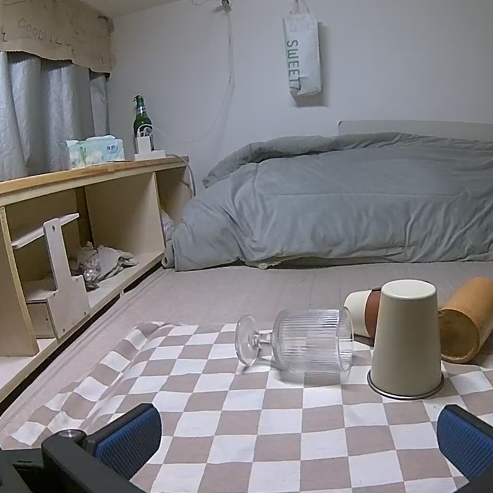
which direction does the tan cylinder cup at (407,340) need to be dragged to reach the checkered cloth at (254,443), right or left?
=> left
In this photo, which way must the tan cylinder cup travel vertically to reach the checkered cloth at (254,443): up or down?
=> down
is the tan cylinder cup more than 0.031 m across
=> yes
